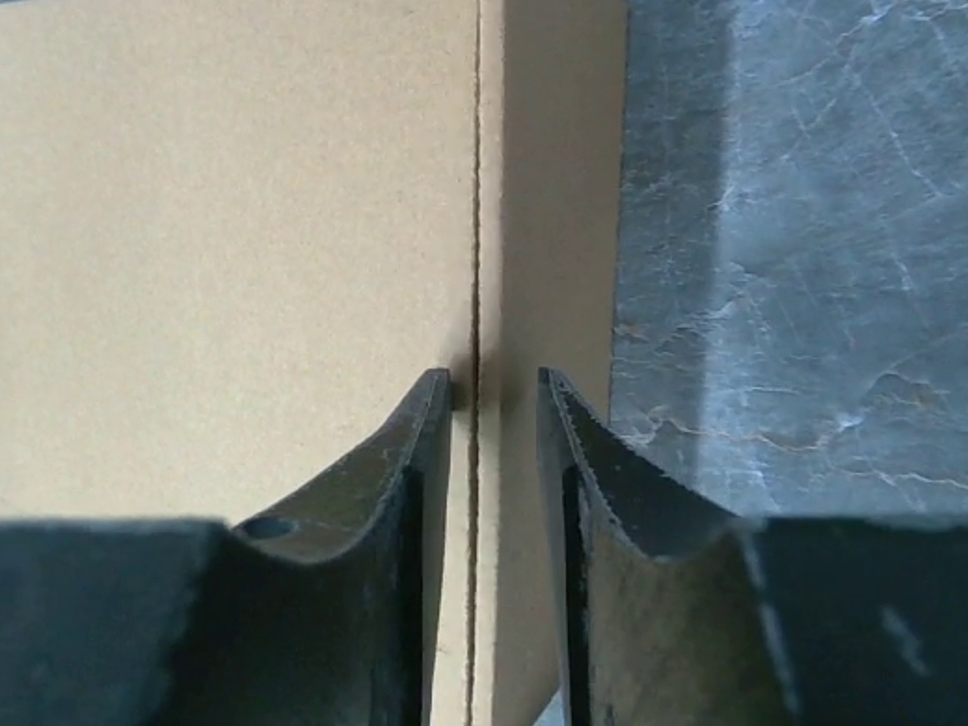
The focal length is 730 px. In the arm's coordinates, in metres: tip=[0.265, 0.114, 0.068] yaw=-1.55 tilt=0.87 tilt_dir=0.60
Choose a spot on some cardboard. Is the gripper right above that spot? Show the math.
Cardboard: pixel (222, 201)
Where the gripper would land: (492, 384)
Gap right in the image: about -0.076 m
Gap up in the image: about 0.036 m
Image right, in the arm's axes = (cos(yaw), sin(yaw)) = (cos(-1.55), sin(-1.55)) = (0.021, -1.000)
Image up, in the arm's axes = (-sin(yaw), cos(yaw)) = (1.000, 0.021)
Move = gap right * image right + gap up * image up = -0.076 * (0.021, -1.000) + 0.036 * (1.000, 0.021) = (0.034, 0.077) m
Goal = tip + move = (0.265, 0.114) + (0.034, 0.077) = (0.299, 0.191) m
Length of the move = sqrt(0.034^2 + 0.077^2) = 0.084 m
Lined up (within 0.02 m)? 0.084 >= 0.02, so no
